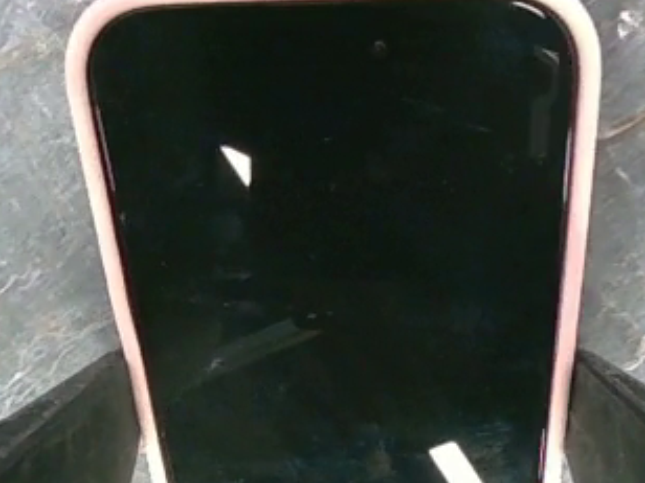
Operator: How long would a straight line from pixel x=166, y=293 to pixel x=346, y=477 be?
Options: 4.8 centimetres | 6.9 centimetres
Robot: 4.8 centimetres
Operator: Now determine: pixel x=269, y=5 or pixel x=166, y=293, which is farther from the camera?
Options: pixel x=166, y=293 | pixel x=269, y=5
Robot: pixel x=166, y=293
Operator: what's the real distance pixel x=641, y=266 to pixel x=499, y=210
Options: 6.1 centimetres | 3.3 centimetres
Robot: 3.3 centimetres
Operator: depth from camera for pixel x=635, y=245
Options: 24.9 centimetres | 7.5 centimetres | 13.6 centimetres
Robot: 13.6 centimetres
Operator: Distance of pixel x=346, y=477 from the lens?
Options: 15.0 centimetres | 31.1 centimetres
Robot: 15.0 centimetres
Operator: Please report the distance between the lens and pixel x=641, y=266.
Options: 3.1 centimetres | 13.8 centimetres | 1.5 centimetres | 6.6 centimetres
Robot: 13.8 centimetres
